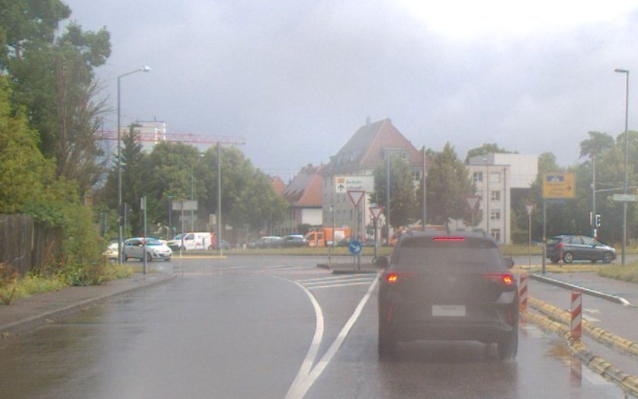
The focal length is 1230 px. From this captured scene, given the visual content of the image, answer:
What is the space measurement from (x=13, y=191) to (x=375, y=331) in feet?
94.2

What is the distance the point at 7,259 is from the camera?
3225 centimetres

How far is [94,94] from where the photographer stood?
49173 mm

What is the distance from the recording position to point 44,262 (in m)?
37.1

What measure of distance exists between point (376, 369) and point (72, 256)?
27540mm

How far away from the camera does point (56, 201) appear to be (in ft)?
144

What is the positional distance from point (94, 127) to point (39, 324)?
26.5 metres

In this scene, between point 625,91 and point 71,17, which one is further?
point 71,17

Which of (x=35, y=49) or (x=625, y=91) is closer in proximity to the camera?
(x=625, y=91)

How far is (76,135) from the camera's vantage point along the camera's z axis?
159 ft

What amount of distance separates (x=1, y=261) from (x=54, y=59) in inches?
829

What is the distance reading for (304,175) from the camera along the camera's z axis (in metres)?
56.4

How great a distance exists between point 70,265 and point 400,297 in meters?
26.6

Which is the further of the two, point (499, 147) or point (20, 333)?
point (499, 147)

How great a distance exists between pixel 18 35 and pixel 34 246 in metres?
14.7

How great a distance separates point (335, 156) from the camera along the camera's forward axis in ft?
184

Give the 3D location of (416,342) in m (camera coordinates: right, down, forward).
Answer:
(1.17, 1.63, 14.68)

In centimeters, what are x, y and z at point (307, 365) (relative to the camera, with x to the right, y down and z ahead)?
(-13, 190, 1476)

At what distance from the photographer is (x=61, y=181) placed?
43075 millimetres

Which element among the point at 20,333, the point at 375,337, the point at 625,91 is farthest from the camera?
the point at 625,91

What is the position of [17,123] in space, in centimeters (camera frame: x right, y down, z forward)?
(-973, -231, 4140)

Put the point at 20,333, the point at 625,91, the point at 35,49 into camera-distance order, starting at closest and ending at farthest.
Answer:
the point at 20,333
the point at 625,91
the point at 35,49

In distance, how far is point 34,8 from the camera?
53394mm
